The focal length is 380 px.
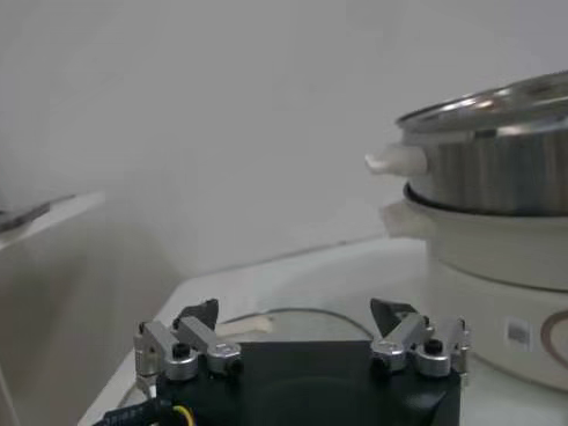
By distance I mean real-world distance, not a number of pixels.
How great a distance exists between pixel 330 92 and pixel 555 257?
1.542 ft

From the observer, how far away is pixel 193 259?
29.37 inches

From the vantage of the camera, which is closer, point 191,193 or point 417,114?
point 417,114

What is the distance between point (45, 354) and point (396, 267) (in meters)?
0.78

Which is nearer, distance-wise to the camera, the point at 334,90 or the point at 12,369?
the point at 334,90

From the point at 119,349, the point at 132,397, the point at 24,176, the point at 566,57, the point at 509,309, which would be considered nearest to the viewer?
the point at 509,309

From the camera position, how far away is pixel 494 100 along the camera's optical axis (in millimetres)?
456

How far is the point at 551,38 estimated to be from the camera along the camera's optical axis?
1.995ft

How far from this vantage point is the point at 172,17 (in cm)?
63.5

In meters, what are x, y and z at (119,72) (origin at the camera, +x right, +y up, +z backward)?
(-0.290, 0.248, -0.662)

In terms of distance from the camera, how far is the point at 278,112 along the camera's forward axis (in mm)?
665

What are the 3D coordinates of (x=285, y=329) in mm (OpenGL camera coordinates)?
(1, -146, -476)

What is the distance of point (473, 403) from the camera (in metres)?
0.30

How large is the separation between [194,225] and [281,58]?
0.34 metres

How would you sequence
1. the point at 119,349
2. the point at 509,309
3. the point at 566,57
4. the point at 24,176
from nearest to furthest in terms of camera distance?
the point at 509,309
the point at 566,57
the point at 24,176
the point at 119,349

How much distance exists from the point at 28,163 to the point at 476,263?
775 mm

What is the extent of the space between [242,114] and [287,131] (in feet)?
0.28

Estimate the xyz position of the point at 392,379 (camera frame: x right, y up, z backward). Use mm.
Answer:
(42, -64, -147)

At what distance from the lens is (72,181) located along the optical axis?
0.72 m

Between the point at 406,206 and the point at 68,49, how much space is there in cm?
63.9

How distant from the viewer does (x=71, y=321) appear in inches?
31.44

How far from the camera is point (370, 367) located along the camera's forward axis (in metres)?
0.15

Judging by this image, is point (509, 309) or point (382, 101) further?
point (382, 101)
